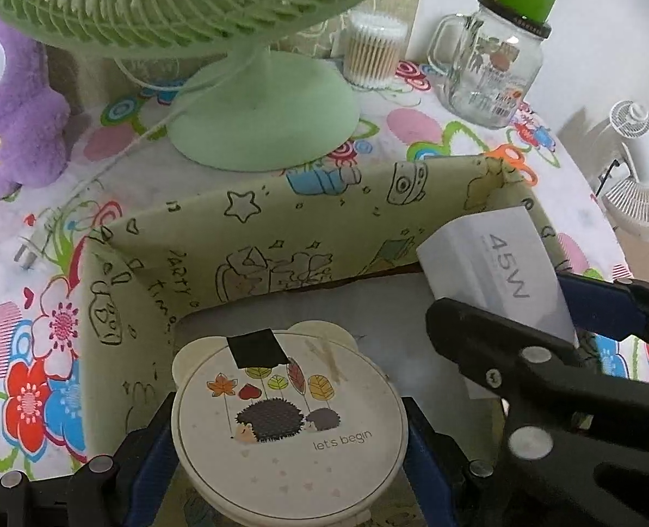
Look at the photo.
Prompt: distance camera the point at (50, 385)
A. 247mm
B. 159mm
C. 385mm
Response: B

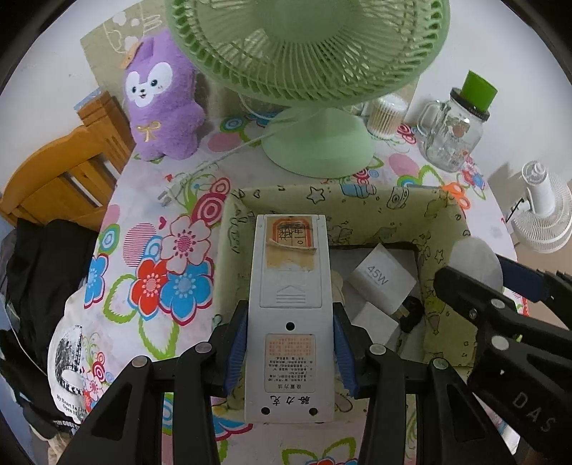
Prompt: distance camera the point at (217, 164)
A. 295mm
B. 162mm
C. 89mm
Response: A

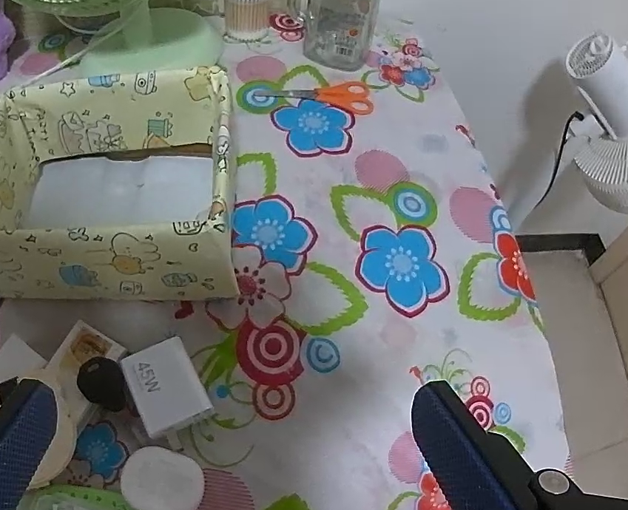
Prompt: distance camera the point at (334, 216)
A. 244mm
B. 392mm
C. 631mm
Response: B

